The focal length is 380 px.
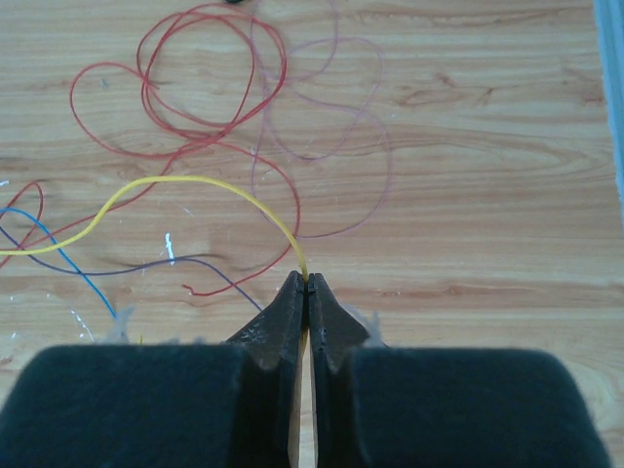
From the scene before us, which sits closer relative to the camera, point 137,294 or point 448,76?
point 137,294

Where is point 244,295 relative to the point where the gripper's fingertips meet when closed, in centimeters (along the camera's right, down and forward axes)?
(-4.6, 3.2, 15.5)

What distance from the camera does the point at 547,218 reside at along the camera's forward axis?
312mm

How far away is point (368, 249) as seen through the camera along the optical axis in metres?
0.309

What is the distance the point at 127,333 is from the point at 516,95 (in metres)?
0.385

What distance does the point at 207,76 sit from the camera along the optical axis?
1.095 feet

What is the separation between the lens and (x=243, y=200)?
0.316 m

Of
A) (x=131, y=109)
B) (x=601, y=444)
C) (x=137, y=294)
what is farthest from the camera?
(x=131, y=109)

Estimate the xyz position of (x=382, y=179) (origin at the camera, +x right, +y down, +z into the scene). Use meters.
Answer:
(0.062, -0.043, 0.318)

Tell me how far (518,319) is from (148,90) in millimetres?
366

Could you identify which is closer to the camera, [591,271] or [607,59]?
[591,271]

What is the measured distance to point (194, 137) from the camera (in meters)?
0.325

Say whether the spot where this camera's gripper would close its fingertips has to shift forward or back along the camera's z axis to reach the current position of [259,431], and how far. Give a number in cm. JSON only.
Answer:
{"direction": "back", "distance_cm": 11.5}

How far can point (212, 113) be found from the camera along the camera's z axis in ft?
1.077

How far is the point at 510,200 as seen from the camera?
31.5 centimetres

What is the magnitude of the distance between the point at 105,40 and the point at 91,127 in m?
0.084

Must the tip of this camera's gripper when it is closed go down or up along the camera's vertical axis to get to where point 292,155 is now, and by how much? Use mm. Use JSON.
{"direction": "up", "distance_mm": 84}

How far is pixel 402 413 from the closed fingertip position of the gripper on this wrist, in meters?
0.117

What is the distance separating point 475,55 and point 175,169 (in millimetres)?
282

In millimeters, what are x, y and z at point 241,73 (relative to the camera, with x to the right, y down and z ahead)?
(-60, -140, 334)

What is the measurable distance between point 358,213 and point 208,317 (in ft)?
0.484

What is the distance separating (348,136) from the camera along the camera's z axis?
0.324 metres

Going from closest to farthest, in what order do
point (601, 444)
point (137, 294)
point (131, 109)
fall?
point (601, 444)
point (137, 294)
point (131, 109)

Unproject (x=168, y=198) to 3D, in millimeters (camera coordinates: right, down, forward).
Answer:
(-118, -28, 317)

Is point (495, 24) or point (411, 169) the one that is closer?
point (411, 169)

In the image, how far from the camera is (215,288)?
1.001 feet

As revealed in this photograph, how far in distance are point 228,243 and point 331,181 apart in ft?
0.326
